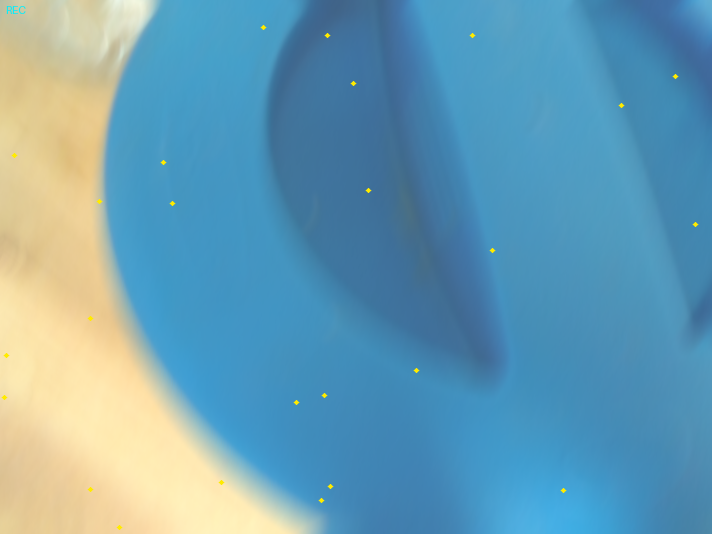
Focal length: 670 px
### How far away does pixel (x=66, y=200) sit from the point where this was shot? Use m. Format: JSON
{"estimate_m": 0.355}

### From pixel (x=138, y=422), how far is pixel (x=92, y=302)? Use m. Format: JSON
{"estimate_m": 0.069}

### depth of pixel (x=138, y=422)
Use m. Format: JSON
{"estimate_m": 0.363}

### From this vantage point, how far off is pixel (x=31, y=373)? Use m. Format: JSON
{"estimate_m": 0.355}

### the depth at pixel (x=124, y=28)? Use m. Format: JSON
{"estimate_m": 0.358}

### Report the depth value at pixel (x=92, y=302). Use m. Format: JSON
{"estimate_m": 0.359}

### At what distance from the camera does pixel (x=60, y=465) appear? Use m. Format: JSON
{"estimate_m": 0.357}

